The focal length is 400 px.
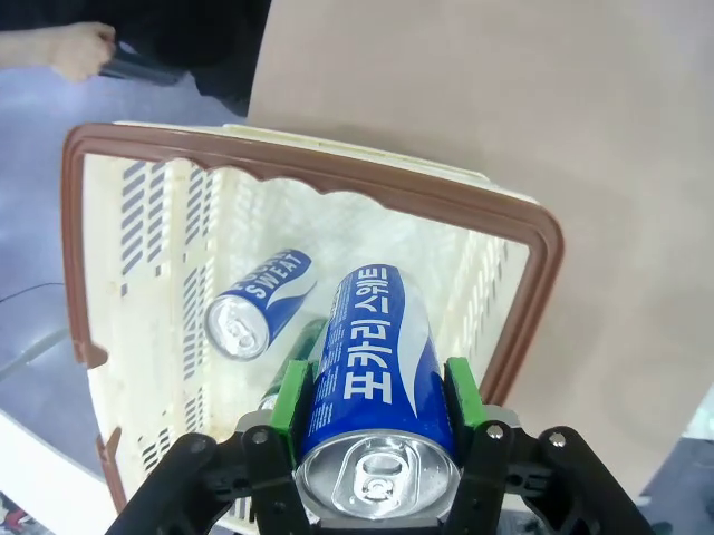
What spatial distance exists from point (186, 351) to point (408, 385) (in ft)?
1.030

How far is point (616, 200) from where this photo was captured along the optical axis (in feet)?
1.031

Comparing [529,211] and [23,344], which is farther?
[23,344]

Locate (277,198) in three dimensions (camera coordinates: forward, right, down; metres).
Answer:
(0.369, -0.074, -0.071)

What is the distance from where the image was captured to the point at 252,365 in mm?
436

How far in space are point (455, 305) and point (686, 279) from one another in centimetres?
25.9

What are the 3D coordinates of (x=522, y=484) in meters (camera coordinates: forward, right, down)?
(0.093, 0.045, 0.057)

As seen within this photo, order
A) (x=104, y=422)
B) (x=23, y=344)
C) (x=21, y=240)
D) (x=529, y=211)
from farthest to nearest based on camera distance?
1. (x=23, y=344)
2. (x=21, y=240)
3. (x=104, y=422)
4. (x=529, y=211)

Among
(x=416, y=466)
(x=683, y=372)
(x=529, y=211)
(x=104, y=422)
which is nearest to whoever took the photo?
(x=416, y=466)

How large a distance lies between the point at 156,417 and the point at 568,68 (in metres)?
0.486

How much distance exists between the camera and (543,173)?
0.321 m

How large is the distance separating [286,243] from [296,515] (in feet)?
1.060

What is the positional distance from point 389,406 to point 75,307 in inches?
7.96

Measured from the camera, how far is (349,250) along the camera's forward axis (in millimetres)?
374

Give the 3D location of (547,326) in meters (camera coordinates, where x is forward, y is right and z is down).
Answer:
(0.364, 0.187, 0.050)

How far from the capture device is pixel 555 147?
312 mm

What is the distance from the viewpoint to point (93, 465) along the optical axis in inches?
68.57

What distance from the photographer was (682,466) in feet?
4.346

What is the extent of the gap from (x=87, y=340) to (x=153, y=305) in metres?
0.080

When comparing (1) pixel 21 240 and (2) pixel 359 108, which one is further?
(1) pixel 21 240

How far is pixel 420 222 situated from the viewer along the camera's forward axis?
35.3 centimetres

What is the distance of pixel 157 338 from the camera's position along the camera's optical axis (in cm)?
30.8

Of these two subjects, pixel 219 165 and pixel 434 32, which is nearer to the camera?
pixel 219 165
